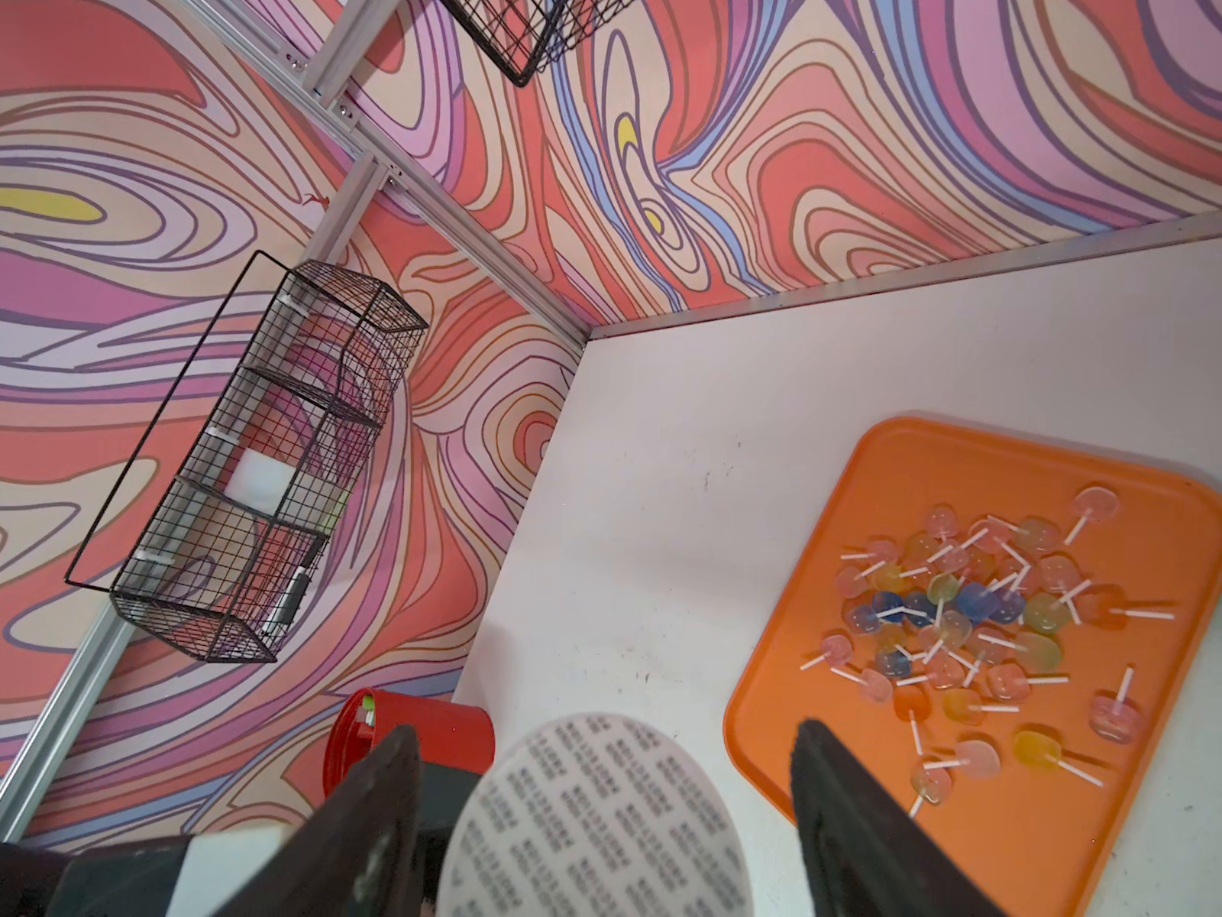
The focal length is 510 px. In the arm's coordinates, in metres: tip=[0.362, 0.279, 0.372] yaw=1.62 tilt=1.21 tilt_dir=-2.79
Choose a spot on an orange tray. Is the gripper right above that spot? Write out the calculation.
Orange tray: pixel (1025, 829)
Going straight down, the gripper lands at: (614, 750)
Gap right in the image ~ 0.032 m
Gap up in the image ~ 0.004 m
Image right, in the arm's axes = (cos(yaw), sin(yaw)) = (cos(1.62), sin(1.62)) = (-0.049, 0.999)
Image up, in the arm's axes = (-sin(yaw), cos(yaw)) = (-0.999, -0.049)
Move = gap right * image right + gap up * image up = 0.032 * (-0.049, 0.999) + 0.004 * (-0.999, -0.049) = (-0.006, 0.032) m
Target = tip + move = (0.362, 0.279) + (-0.006, 0.032) = (0.356, 0.311) m
Length of the move = sqrt((-0.006)**2 + 0.032**2) = 0.033 m
Lined up (within 0.02 m)? 0.033 >= 0.02, so no
